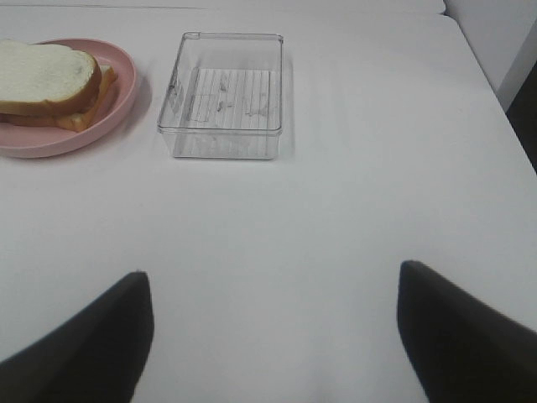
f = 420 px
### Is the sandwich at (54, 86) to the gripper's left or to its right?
Pretty sure it's left.

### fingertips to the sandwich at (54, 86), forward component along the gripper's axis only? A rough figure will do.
39 cm more.

